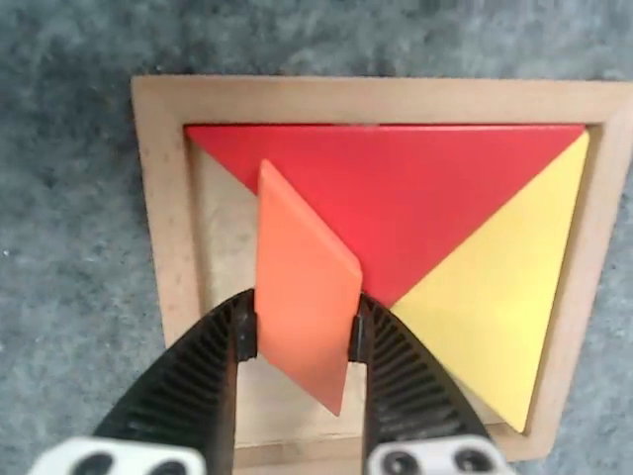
Q1. Could you check which is nearer to the camera, point 63,47 or point 100,319?
A1. point 63,47

Q2. How far from the camera would you say the red triangle at 396,197 is?
A2. ~118 mm

Q3. Find the depth of point 79,169.
A3. ~111 mm

Q4. Let me know the depth of point 96,215.
A4. ~116 mm

Q5. Which is closer to where the photo was taken from, point 72,151 or point 579,443?
A5. point 72,151

Q6. How far from the camera would you say point 351,49 is?
A6. ~110 mm

